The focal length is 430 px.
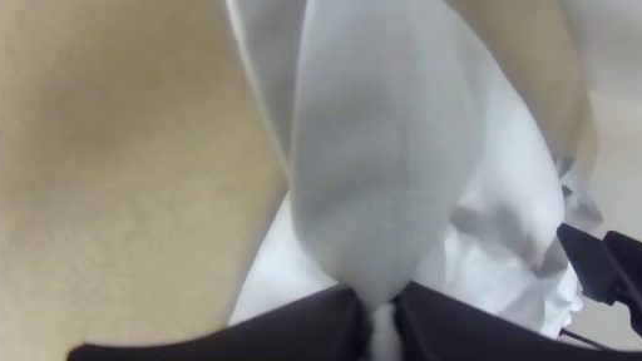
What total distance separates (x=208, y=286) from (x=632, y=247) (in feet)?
0.805

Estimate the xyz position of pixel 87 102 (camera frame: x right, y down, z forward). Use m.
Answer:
(-0.054, -0.018, 0.088)

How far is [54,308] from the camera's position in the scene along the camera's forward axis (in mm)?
93

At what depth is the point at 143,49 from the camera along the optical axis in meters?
0.094

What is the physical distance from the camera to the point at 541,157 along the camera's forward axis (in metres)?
0.182

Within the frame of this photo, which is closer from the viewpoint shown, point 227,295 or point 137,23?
point 137,23

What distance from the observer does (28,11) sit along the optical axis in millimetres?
71

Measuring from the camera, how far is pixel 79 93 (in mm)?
86

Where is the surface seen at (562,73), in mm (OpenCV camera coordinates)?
(229, -104, 359)

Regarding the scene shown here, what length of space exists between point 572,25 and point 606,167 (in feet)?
3.846

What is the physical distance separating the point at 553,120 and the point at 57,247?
415 mm

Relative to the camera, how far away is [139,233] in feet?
0.355

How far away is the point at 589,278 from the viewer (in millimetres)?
292

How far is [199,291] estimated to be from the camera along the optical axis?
12.8 cm

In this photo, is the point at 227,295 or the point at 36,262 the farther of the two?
the point at 227,295

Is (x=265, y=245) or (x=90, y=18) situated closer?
(x=90, y=18)

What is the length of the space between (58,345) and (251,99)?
87 millimetres
